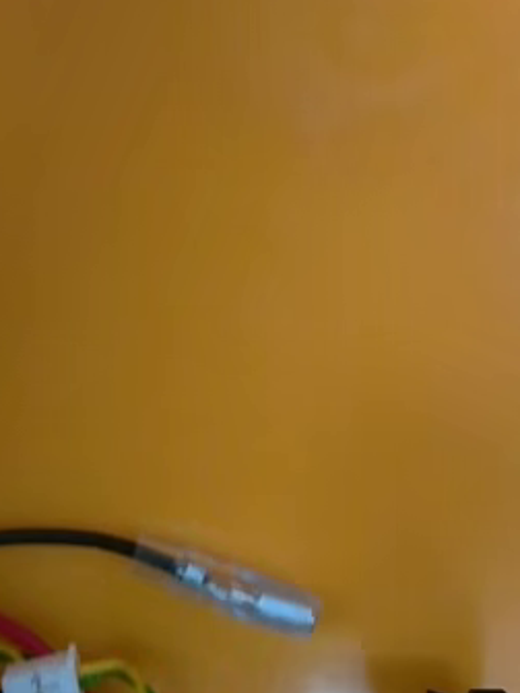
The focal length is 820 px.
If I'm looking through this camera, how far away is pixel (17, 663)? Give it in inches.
3.6 in
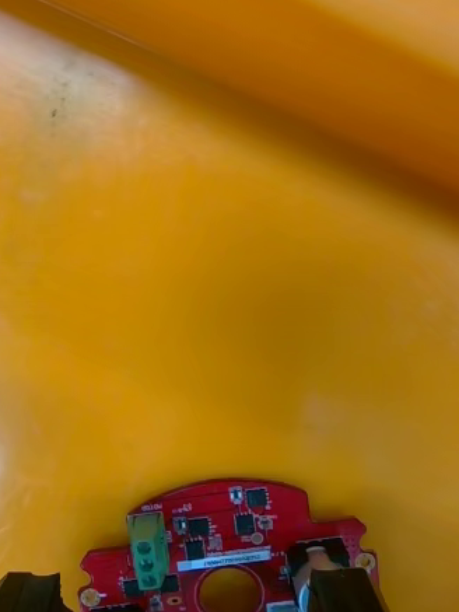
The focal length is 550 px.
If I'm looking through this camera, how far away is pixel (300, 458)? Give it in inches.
6.3 in
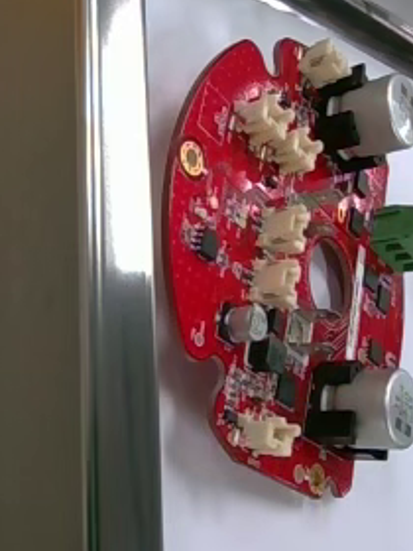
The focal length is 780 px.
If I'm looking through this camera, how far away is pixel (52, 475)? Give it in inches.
5.2 in
